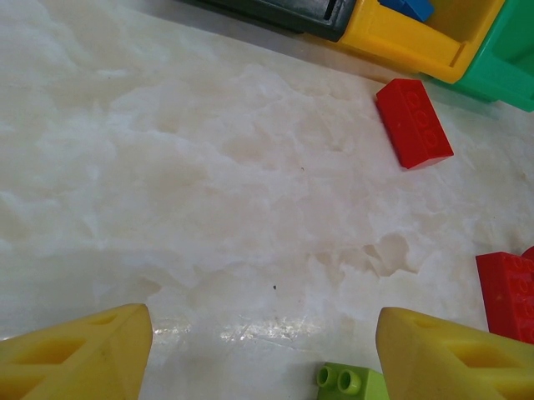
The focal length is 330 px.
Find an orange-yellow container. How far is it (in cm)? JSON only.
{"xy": [438, 47], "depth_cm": 24.3}
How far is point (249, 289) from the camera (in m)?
0.16
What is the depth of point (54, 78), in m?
0.15
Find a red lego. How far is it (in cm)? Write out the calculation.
Location: (418, 137)
Edge pixels: (388, 133), (435, 112)
Apparent size = sqrt((435 - 388)^2 + (133 - 112)^2) = 51 px
Physical size ≈ 3.7 cm
Distance from the camera = focal length * physical size / apparent size = 330 * 3.7 / 51 = 23.9 cm
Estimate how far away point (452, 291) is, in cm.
22.5
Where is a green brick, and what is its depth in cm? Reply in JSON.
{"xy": [342, 382], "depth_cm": 14.4}
